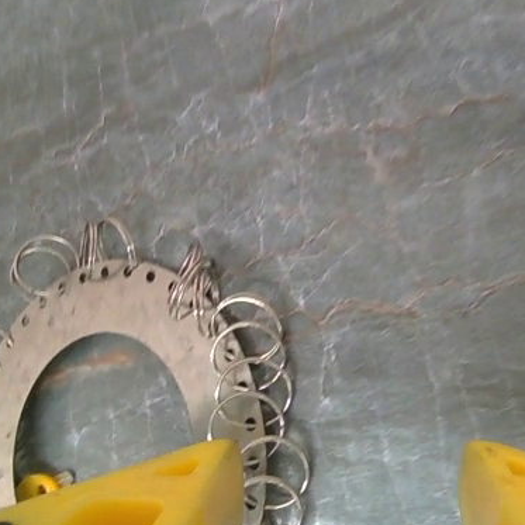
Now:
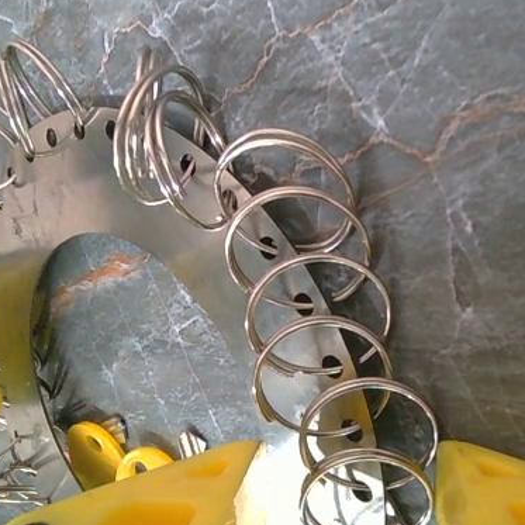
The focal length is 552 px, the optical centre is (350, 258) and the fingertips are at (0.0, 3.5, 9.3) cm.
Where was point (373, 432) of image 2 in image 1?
[266, 465]
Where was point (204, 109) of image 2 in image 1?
[215, 277]
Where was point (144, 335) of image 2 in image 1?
[119, 407]
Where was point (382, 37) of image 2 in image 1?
[311, 265]
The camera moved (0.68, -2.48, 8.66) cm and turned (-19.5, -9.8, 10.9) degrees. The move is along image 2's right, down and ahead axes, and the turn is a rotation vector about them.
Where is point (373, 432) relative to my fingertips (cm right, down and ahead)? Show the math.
In image 1: (266, 465)
Lens distortion: small
Without the rotation = (266, 465) rotated by (19.5, 9.8, -10.9) degrees = (384, 271)
Shift in y = 271 − 432 = -161 px
Pixels from centre = 271 − 258 = 13 px
Depth = (focal length × move down − pixels from centre × move ahead) / shift = (552 × (-2.48) − 13 × 8.66) / (-161) = (-1368.96 − 112.58) / (-161) = -1481.54 / (-161) = 9.2 cm
Right of the camera = (x − centre x) × depth / focal length = (373 − 350) × 9.2 / 552 = 0.4 cm
Down from the camera = (y − centre y) × depth / focal length = (432 − 258) × 9.2 / 552 = 2.9 cm
From the fingertips = (right, down, depth) − fingertips = (0.4, 2.9, 9.2) − (0.0, 3.5, 9.3) = (0.4, -0.6, -0.1) cm
Is that point where the fingertips would close? yes
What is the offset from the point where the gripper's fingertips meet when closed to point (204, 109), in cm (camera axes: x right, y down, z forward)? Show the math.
In image 1: (215, 277)
Lens distortion: small
Without the rotation = (215, 277) rotated by (19.5, 9.8, -10.9) degrees = (297, 104)
Shift in x = 297 − 204 = 93 px
Pixels from centre = 297 − 350 = -53 px
Depth = (focal length × move right − pixels from centre × move ahead) / shift = (552 × 0.68 − (-53) × 8.66) / 93 = (375.36 − (-458.98)) / 93 = 834.34 / 93 = 9.0 cm
Right of the camera = (x − centre x) × depth / focal length = (204 − 350) × 9.0 / 552 = -2.4 cm
Down from the camera = (y − centre y) × depth / focal length = (109 − 258) × 9.0 / 552 = -2.4 cm
From the fingertips = (right, down, depth) − fingertips = (-2.4, -2.4, 9.0) − (0.0, 3.5, 9.3) = (-2.4, -5.9, -0.3) cm
Is that point where the fingertips would close? no
